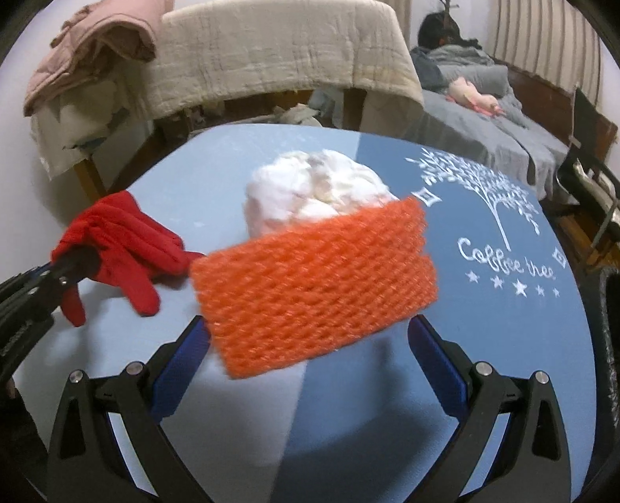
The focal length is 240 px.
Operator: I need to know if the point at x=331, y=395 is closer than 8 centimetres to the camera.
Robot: no
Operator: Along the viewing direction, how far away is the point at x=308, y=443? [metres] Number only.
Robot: 0.091
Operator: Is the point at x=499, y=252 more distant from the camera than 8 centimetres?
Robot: yes
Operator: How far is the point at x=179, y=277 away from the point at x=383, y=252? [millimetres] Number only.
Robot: 139
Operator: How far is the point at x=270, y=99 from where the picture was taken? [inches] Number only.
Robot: 76.1
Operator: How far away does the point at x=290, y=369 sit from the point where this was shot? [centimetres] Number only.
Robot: 11.9
